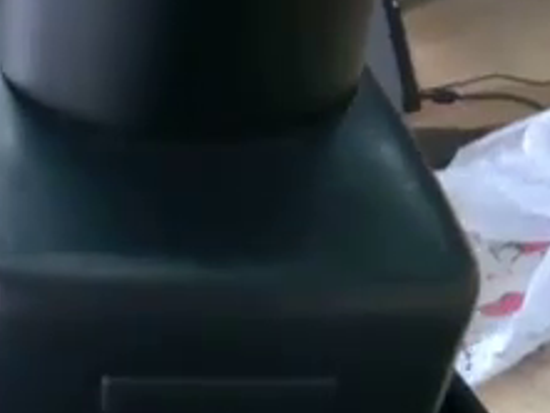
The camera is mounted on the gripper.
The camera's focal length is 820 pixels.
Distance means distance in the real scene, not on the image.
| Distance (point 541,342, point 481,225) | 186 mm. |
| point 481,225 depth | 689 mm. |
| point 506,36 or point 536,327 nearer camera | Point 536,327. |
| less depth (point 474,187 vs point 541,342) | Point 541,342. |
